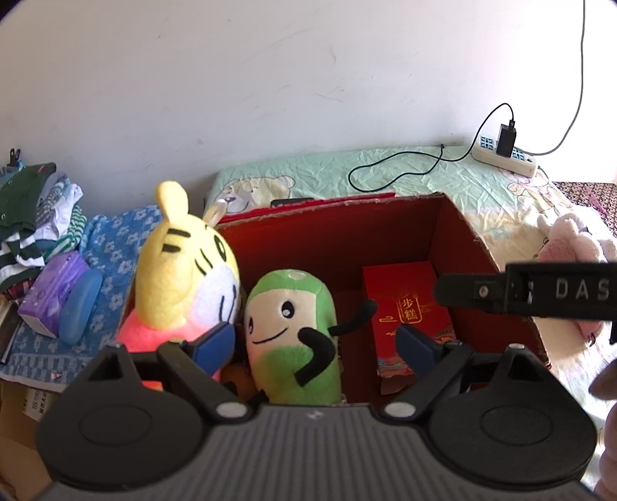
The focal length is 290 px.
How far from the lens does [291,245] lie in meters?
0.27

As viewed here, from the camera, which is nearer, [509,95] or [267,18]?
[267,18]

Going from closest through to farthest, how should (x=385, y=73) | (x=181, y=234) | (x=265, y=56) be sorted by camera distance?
(x=181, y=234) → (x=265, y=56) → (x=385, y=73)

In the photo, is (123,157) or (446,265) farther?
(123,157)

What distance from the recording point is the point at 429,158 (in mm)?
570

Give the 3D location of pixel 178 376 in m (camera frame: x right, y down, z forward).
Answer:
(-0.040, 0.034, 0.070)

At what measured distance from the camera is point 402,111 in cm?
55.5

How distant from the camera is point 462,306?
127 millimetres

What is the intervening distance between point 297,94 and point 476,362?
56.4cm

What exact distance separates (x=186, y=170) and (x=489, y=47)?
2.498ft

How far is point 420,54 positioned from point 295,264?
0.52m

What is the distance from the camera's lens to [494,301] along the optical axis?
0.11 m

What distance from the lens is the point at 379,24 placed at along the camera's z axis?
1.349 feet

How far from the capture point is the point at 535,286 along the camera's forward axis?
72 millimetres

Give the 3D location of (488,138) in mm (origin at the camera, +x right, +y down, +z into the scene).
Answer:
(417, -287, 568)

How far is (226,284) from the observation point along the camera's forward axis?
193 millimetres

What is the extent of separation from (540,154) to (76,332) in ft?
3.87

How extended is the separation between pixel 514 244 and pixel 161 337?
46.8 cm

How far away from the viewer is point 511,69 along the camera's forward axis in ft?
1.54

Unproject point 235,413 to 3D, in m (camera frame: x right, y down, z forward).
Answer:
(-0.019, 0.037, 0.058)

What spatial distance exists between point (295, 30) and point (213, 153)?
1.024ft

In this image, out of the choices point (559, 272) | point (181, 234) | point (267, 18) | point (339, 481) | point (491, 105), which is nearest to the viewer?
point (339, 481)
